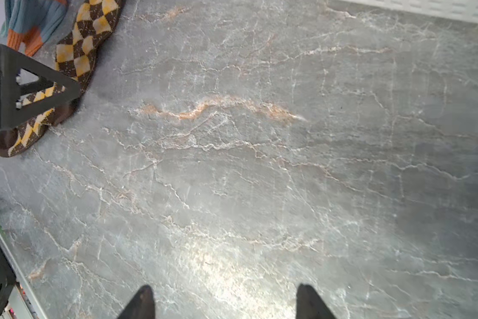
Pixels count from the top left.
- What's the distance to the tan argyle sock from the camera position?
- From where the picture was taken, the tan argyle sock is about 355 mm away.
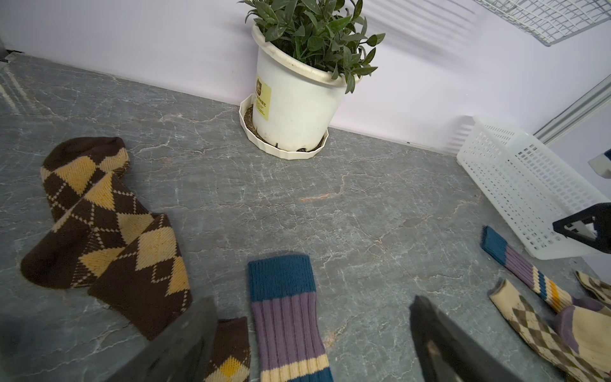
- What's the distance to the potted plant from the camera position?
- From where the picture was taken, the potted plant is about 259 mm away.
